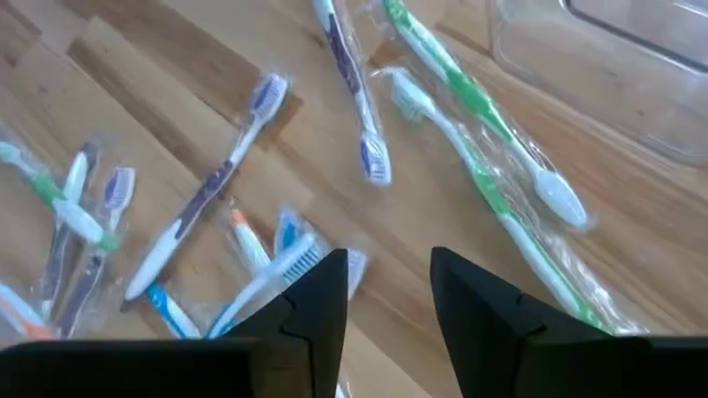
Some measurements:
In pixel coordinates where y counts downward from the top row, which of the blue-and-white toothbrush near (269, 95) or the green toothbrush near (554, 191) has the larger y value?
Answer: The green toothbrush.
After mirroring the image horizontally, which of the two has the smaller x coordinate, the green toothbrush near (554, 191) or the blue-and-white toothbrush near (269, 95)?
Answer: The green toothbrush.
If someone pokes the left side of the green toothbrush near (554, 191) from the camera's perspective, does it slide closer or farther with respect to the blue-and-white toothbrush near (269, 95)?
Answer: Farther.
